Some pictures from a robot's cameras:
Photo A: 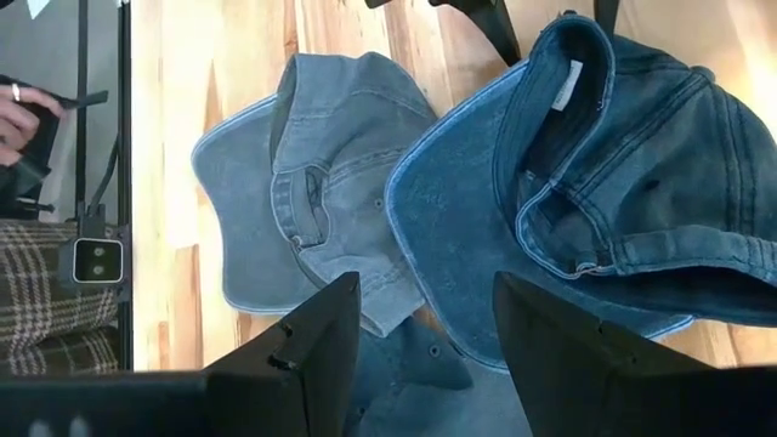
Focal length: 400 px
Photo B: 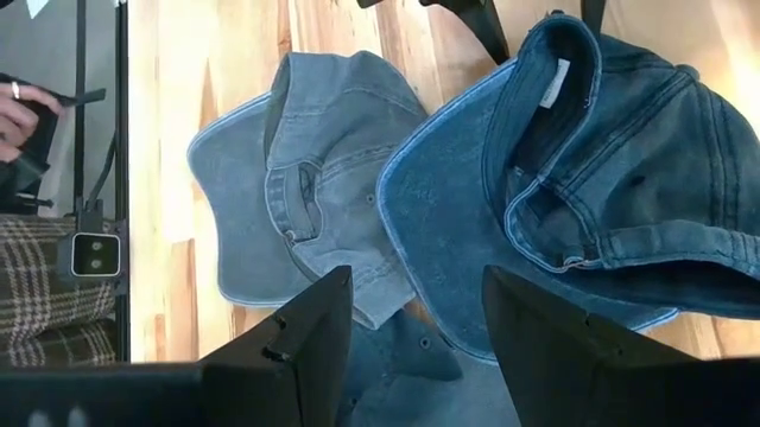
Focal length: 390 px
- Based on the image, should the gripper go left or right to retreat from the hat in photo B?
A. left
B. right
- A
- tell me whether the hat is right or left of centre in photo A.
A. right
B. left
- A
